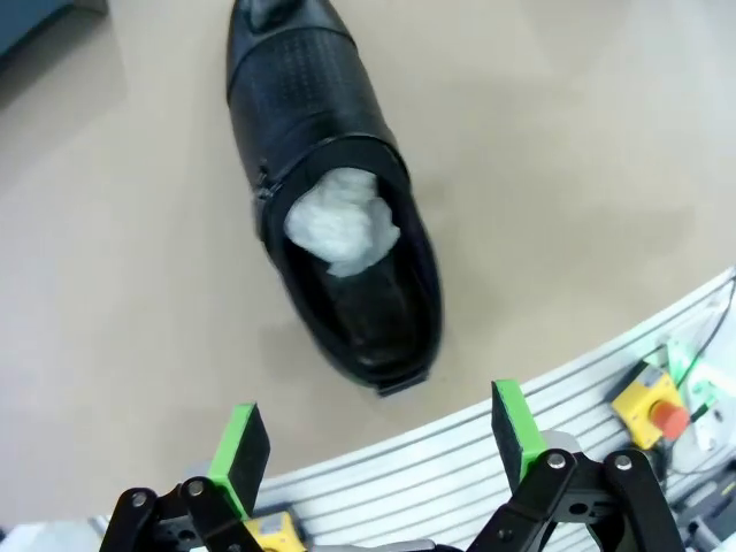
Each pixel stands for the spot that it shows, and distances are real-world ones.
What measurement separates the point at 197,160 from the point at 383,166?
150 millimetres

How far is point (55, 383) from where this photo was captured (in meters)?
0.276

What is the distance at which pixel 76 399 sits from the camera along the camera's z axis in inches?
10.99

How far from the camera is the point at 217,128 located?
0.256m

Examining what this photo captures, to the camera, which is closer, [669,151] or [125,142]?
[125,142]

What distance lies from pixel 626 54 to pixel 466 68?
149 mm

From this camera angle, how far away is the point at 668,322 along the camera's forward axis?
1.446 ft

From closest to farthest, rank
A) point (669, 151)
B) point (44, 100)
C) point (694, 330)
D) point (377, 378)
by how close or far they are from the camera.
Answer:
point (377, 378) → point (44, 100) → point (669, 151) → point (694, 330)

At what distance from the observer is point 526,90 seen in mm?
263

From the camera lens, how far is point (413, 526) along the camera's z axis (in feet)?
1.523

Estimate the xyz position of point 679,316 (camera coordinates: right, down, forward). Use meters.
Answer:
(0.403, 0.045, 0.438)

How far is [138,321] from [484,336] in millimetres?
251

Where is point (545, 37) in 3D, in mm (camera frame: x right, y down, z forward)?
(132, -184, 257)

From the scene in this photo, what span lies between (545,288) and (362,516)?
0.360 metres

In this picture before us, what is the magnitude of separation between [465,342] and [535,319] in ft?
0.182

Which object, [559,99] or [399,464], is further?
[399,464]

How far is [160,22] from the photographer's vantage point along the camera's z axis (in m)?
0.239

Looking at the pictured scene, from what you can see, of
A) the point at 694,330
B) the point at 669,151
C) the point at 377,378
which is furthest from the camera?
the point at 694,330

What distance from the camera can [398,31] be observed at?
0.828ft

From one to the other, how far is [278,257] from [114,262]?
160 mm

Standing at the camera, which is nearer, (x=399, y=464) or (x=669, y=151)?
(x=669, y=151)

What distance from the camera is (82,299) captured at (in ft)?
0.877

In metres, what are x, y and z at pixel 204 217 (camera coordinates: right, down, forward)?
(-0.111, -0.044, 0.265)
